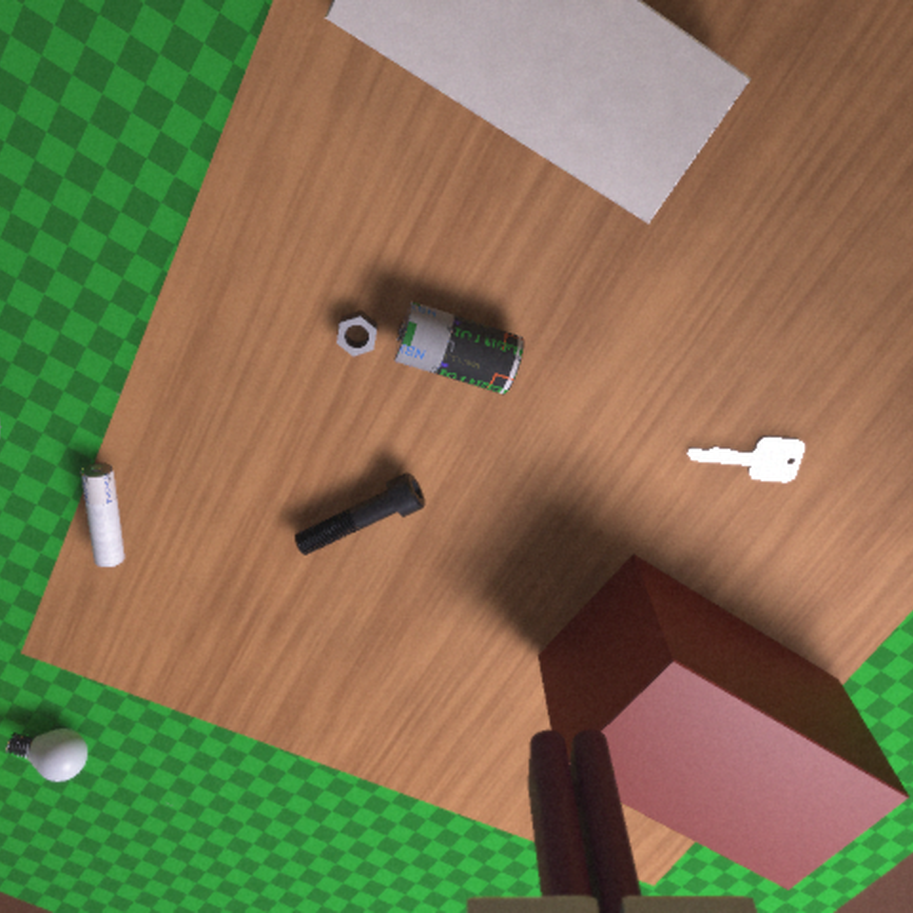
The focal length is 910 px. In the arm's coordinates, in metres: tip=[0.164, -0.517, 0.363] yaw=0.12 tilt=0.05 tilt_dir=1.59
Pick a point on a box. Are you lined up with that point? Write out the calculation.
Box: pixel (565, 80)
Spot straight below the gripper: (472, 270)
Offset right in the image ≈ 0.030 m
Offset up in the image ≈ 0.077 m
Image right, in the arm's axes = (cos(yaw), sin(yaw)) = (cos(0.12), sin(0.12)) = (0.993, 0.120)
Image up, in the arm's axes = (-sin(yaw), cos(yaw)) = (-0.120, 0.993)
Move = offset right × image right + offset up × image up = 0.030 × (0.993, 0.120) + 0.077 × (-0.120, 0.993) = (0.021, 0.080) m
Goal = tip + move = (0.164, -0.517) + (0.021, 0.080) = (0.185, -0.437) m
Length of the move = √(0.021² + 0.080²) = 0.083 m
Lined up (within 0.02 m)? 0.083 ≥ 0.02, so no
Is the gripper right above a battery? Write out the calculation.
Battery: pixel (459, 349)
Spot straight below the gripper: (472, 270)
Offset right in the image ≈ -0.007 m
Offset up in the image ≈ -0.025 m
Image right, in the arm's axes = (cos(yaw), sin(yaw)) = (cos(0.12), sin(0.12)) = (0.993, 0.120)
Image up, in the arm's axes = (-sin(yaw), cos(yaw)) = (-0.120, 0.993)
Move = offset right × image right + offset up × image up = -0.007 × (0.993, 0.120) + (-0.025) × (-0.120, 0.993) = (-0.004, -0.026) m
Goal = tip + move = (0.164, -0.517) + (-0.004, -0.026) = (0.160, -0.543) m
Length of the move = √((-0.004)² + (-0.026)²) = 0.026 m
Lined up (within 0.02 m)? 0.026 ≥ 0.02, so no
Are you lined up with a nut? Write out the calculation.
Nut: pixel (349, 341)
Spot straight below the gripper: (472, 270)
Offset right in the image ≈ -0.054 m
Offset up in the image ≈ -0.029 m
Image right, in the arm's axes = (cos(yaw), sin(yaw)) = (cos(0.12), sin(0.12)) = (0.993, 0.120)
Image up, in the arm's axes = (-sin(yaw), cos(yaw)) = (-0.120, 0.993)
Move = offset right × image right + offset up × image up = -0.054 × (0.993, 0.120) + (-0.029) × (-0.120, 0.993) = (-0.050, -0.035) m
Goal = tip + move = (0.164, -0.517) + (-0.050, -0.035) = (0.114, -0.552) m
Length of the move = √((-0.050)² + (-0.035)²) = 0.061 m
Lined up (within 0.02 m)? 0.061 ≥ 0.02, so no
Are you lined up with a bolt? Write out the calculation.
Bolt: pixel (364, 514)
Spot straight below the gripper: (472, 270)
Offset right in the image ≈ -0.051 m
Offset up in the image ≈ -0.111 m
Image right, in the arm's axes = (cos(yaw), sin(yaw)) = (cos(0.12), sin(0.12)) = (0.993, 0.120)
Image up, in the arm's axes = (-sin(yaw), cos(yaw)) = (-0.120, 0.993)
Move = offset right × image right + offset up × image up = -0.051 × (0.993, 0.120) + (-0.111) × (-0.120, 0.993) = (-0.037, -0.116) m
Goal = tip + move = (0.164, -0.517) + (-0.037, -0.116) = (0.127, -0.633) m
Length of the move = √((-0.037)² + (-0.116)²) = 0.122 m
Lined up (within 0.02 m)? 0.122 ≥ 0.02, so no
